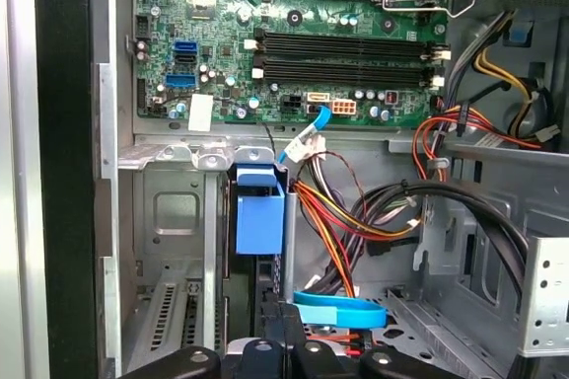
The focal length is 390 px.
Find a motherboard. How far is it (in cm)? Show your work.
Pixel: (263, 20)
Opposite edges: (136, 24), (446, 29)
Apparent span = √((446 - 136)² + (29 - 24)²) = 310 px
Real span ≈ 24.2 cm
Depth = focal length · real span / apparent span = 390 · 24.2 / 310 = 30.4 cm
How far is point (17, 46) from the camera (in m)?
0.137
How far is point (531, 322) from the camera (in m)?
0.187
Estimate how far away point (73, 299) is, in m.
0.152
